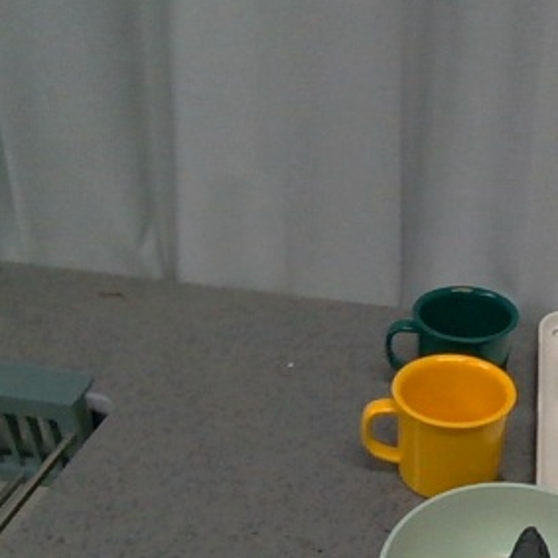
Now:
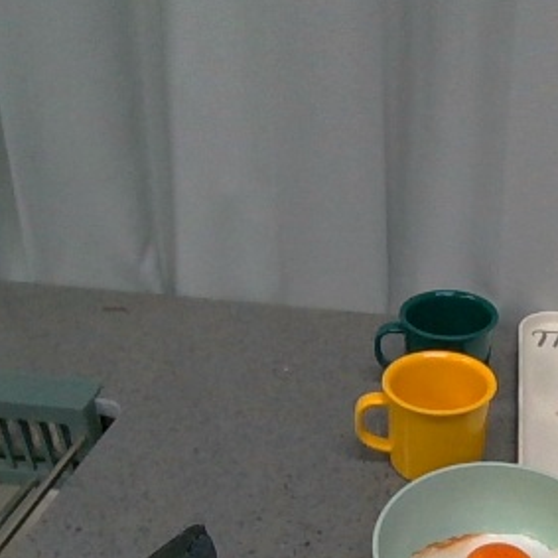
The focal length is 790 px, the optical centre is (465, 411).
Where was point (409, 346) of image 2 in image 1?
[422, 346]
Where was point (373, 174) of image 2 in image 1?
[389, 159]
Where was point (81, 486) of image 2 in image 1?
[66, 491]
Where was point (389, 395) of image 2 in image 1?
[399, 403]
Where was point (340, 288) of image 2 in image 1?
[350, 279]
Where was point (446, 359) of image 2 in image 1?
[462, 364]
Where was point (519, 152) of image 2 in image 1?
[546, 140]
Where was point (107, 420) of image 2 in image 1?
[98, 417]
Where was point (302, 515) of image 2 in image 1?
[302, 531]
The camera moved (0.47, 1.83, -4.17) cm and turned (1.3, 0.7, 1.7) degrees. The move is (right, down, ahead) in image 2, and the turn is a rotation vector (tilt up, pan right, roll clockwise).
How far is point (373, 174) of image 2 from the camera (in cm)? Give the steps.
Match in image 1: (389, 159)
Lens distortion: small
With the camera's turn undone = (389, 159) rotated by (-1.3, -0.7, -1.7) degrees = (373, 181)
Parallax in y = 181 - 174 = 7 px, too small to triangulate
Depth ≈ 68.1 cm
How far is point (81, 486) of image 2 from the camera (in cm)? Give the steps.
Match in image 1: (66, 491)
Lens distortion: small
With the camera's turn undone = (66, 491) rotated by (-1.3, -0.7, -1.7) degrees = (56, 522)
Parallax in y = 522 - 486 = 36 px
Pixels from centre = 522 - 411 = 111 px
Depth = (focal length * move down - pixels from centre * move ahead) / parallax = (790 * 1.83 - 111 * (-4.17)) / 36 = (1445.7 - (-462.87)) / 36 = 1908.57 / 36 = 53.0 cm
